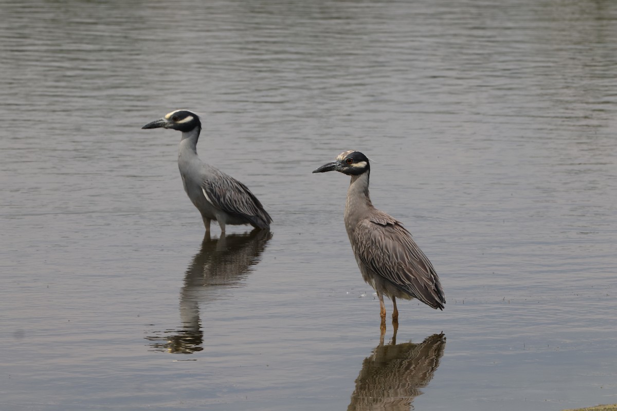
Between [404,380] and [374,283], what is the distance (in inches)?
77.9

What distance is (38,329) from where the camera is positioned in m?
11.8

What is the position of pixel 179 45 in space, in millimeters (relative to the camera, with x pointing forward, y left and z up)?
(41594, 4907, 6101)

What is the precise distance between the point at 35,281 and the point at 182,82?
19.0 metres

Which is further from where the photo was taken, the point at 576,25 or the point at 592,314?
the point at 576,25

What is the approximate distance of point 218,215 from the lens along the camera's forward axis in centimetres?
1712

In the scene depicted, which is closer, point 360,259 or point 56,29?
point 360,259

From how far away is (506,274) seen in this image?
1418cm

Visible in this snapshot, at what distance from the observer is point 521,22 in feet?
172

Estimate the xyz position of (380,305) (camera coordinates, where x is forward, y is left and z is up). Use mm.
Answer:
(11984, -793, -1103)

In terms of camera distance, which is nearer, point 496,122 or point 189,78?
point 496,122

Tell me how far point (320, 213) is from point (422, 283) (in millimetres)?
6448

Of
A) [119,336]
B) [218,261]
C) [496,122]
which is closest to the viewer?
[119,336]

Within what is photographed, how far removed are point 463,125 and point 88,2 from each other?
40.6 meters

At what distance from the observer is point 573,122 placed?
87.1 ft

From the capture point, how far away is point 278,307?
1280 centimetres

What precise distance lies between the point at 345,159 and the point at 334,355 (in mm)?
2589

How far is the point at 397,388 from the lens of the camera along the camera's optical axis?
1014cm

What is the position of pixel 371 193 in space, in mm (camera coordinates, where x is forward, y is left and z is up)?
(19219, -1109, 213)

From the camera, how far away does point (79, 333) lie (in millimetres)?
11672

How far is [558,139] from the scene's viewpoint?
24.2 metres

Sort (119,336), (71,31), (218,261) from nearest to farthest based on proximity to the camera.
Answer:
(119,336)
(218,261)
(71,31)

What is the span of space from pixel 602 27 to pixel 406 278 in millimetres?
41502
